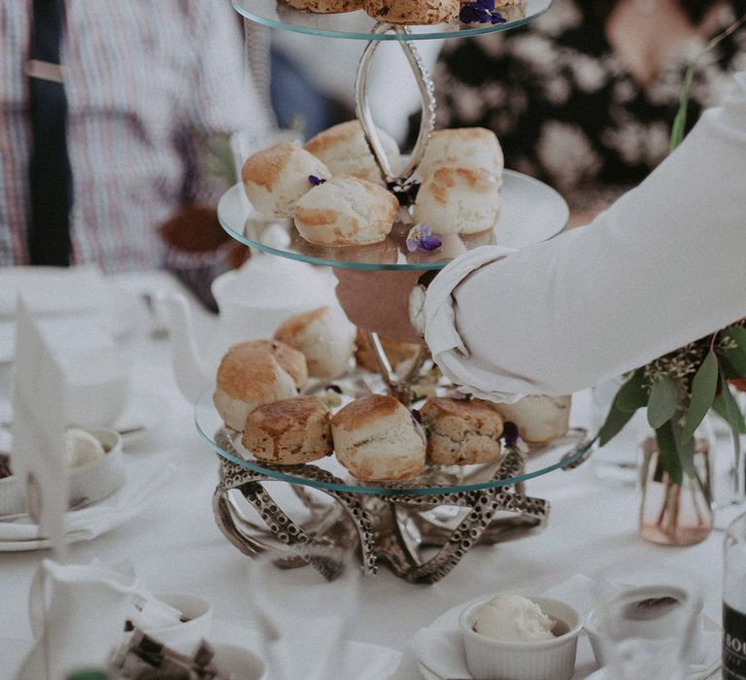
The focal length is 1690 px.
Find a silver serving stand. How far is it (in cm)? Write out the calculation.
Pixel: (391, 505)
Edge pixels: (372, 571), (407, 31)
Size in pixels = √((407 − 372)² + (571 − 31)²) = 541 px
Physical size ≈ 36.7 cm
Distance from the camera = focal length × physical size ÷ size in pixels = 1690 × 36.7 ÷ 541 = 114.6 cm
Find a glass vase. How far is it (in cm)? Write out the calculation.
Pixel: (675, 498)
Edge pixels: (675, 545), (697, 430)
Size in pixels = √((697 − 675)² + (545 − 430)²) = 117 px
Physical size ≈ 8.2 cm
Distance from the camera = focal length × physical size ÷ size in pixels = 1690 × 8.2 ÷ 117 = 118.4 cm
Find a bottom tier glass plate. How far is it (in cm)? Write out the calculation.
Pixel: (413, 486)
Edge pixels: (212, 448), (576, 462)
Size in pixels = √((576 − 212)² + (462 − 448)²) = 364 px
Physical size ≈ 23.9 cm
Distance from the camera = focal length × physical size ÷ size in pixels = 1690 × 23.9 ÷ 364 = 111.0 cm
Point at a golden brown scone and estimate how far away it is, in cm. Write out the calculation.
Pixel: (346, 213)
Edge pixels: (295, 217), (398, 208)
Size in pixels = √((398 − 295)² + (217 − 208)²) = 103 px
Physical size ≈ 6.7 cm
Distance from the camera = focal length × physical size ÷ size in pixels = 1690 × 6.7 ÷ 103 = 109.9 cm
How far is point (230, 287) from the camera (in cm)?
138.3
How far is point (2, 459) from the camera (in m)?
1.177
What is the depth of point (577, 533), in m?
1.203
